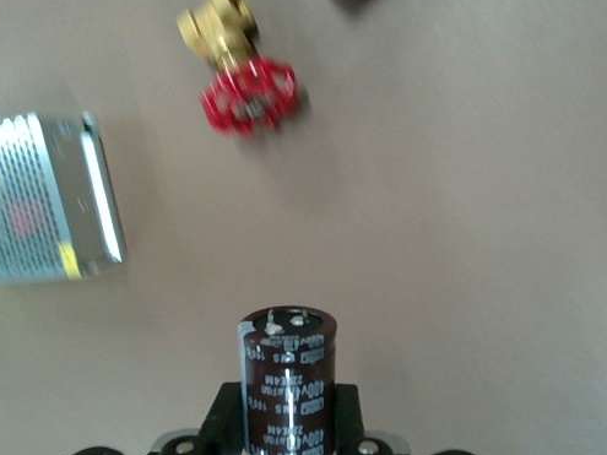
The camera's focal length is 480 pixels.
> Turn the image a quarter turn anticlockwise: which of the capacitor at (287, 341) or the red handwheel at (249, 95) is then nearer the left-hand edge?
the red handwheel
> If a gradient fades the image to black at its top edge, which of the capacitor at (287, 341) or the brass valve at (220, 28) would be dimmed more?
the brass valve
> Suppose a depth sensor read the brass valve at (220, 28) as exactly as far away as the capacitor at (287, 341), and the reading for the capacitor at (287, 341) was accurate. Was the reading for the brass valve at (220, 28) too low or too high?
too low
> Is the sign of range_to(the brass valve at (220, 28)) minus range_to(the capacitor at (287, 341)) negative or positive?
positive
